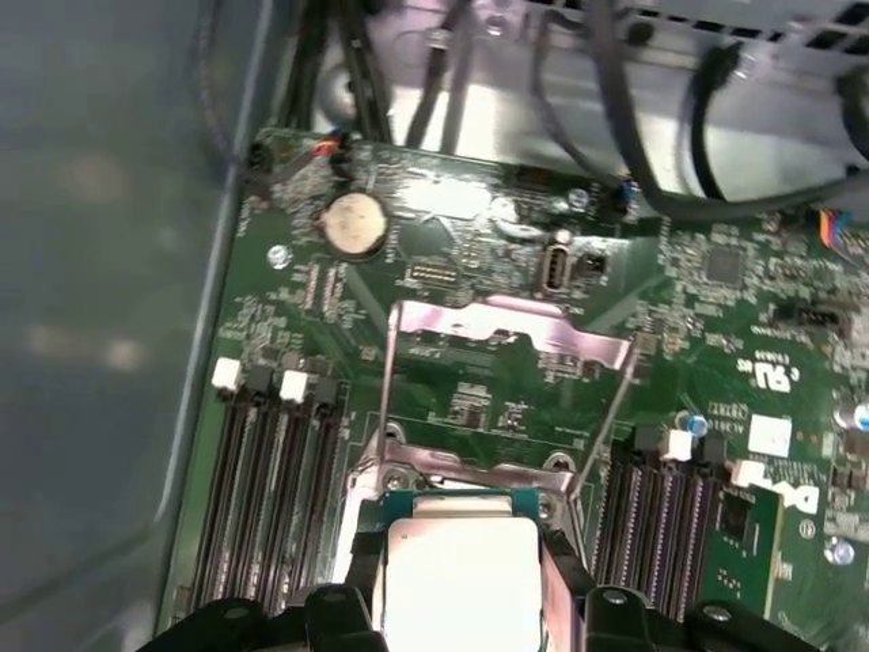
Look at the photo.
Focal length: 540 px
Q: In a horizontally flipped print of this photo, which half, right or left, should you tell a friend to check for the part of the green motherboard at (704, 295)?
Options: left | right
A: left
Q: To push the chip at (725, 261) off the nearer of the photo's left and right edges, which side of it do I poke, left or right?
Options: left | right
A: left
